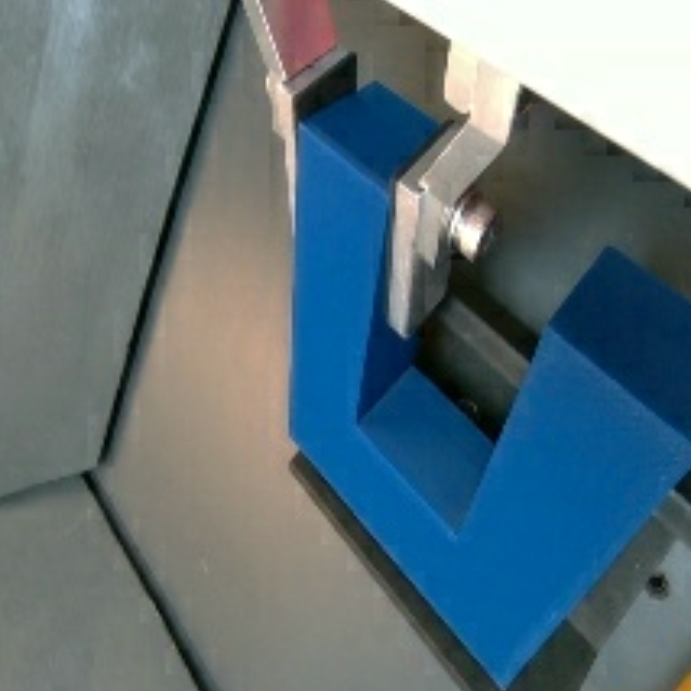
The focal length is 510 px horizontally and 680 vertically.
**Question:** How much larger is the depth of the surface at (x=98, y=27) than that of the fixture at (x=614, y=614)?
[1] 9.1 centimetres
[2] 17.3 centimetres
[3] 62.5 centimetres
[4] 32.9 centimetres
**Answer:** 1

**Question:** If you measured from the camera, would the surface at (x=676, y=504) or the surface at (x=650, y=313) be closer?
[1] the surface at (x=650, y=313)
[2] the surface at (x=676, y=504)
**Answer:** 1

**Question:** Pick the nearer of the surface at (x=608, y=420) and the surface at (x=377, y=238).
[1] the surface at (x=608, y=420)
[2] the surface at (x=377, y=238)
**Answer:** 1

